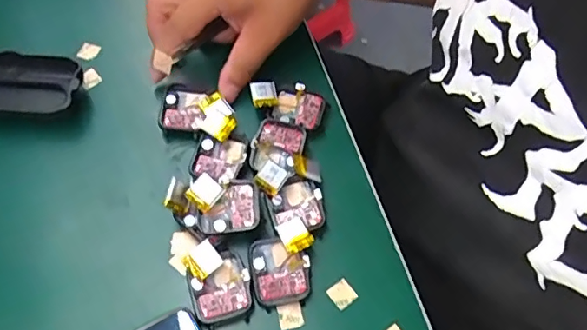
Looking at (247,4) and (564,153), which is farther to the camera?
(247,4)

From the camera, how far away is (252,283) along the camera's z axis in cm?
34.1

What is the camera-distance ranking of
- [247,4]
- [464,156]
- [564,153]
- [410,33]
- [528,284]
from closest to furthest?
1. [564,153]
2. [528,284]
3. [464,156]
4. [247,4]
5. [410,33]

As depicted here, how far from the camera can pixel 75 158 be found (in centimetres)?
39.4

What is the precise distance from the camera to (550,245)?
0.26 meters

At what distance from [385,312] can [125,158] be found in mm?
221

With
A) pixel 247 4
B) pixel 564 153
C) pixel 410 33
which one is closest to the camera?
pixel 564 153

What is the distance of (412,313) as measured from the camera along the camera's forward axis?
0.34 metres

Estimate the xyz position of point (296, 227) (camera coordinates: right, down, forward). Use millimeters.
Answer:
(2, 41, 348)

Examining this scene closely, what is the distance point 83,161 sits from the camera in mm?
395

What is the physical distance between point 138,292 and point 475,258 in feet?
0.70

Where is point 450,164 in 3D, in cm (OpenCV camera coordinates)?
(10.2, 0.0, 33.8)

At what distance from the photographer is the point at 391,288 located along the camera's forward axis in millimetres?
349

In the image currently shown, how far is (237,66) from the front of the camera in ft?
1.30

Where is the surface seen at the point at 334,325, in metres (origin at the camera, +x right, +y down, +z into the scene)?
(0.027, 0.104, 0.339)

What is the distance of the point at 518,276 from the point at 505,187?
50 mm

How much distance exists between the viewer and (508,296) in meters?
0.31

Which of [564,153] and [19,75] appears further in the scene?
[19,75]

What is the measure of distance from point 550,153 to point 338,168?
0.501ft

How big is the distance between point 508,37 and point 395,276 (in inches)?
6.64

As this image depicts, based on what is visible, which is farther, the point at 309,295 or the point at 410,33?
the point at 410,33

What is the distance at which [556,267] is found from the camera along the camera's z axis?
0.26 meters

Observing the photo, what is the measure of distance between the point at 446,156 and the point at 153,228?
205 millimetres
